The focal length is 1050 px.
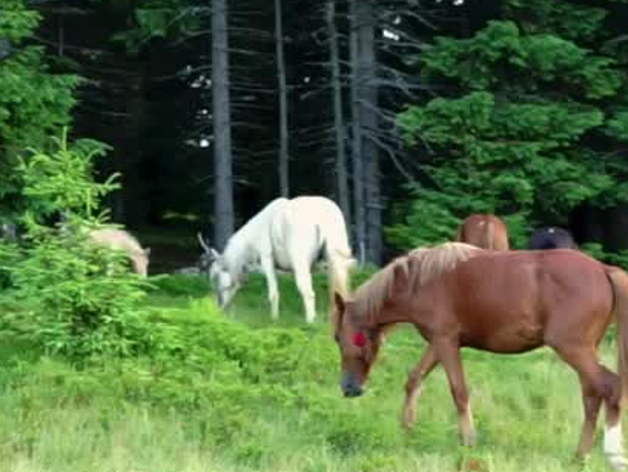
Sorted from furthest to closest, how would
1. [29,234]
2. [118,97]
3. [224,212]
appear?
[118,97], [224,212], [29,234]

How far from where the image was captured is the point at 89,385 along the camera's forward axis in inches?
356

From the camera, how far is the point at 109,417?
8365 mm

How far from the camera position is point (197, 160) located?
28887 millimetres

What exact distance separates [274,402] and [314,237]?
5.98m

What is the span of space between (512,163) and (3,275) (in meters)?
8.80

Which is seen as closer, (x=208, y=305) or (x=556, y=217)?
(x=208, y=305)

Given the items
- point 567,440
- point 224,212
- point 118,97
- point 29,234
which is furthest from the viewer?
point 118,97

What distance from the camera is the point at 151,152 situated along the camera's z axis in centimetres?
2934

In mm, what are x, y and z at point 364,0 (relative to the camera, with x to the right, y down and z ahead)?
(1082, -4458, 21050)

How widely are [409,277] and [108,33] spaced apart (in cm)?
2099

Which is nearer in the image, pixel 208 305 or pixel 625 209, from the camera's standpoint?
pixel 208 305

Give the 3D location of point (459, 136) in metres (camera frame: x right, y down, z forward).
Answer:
(2.65, -1.80, 19.12)

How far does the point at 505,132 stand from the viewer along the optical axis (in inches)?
754

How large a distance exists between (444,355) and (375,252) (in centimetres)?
1213

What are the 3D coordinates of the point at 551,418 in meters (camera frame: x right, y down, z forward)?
(2.04, 1.58, 8.85)

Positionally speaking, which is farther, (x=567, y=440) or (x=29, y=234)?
(x=29, y=234)

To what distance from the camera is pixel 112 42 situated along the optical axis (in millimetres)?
25327

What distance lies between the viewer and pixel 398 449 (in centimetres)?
759

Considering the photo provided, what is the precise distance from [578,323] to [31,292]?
5219 mm

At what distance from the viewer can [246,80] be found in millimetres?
27404

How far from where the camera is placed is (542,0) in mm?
20255

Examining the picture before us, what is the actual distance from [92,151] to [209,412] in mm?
5479
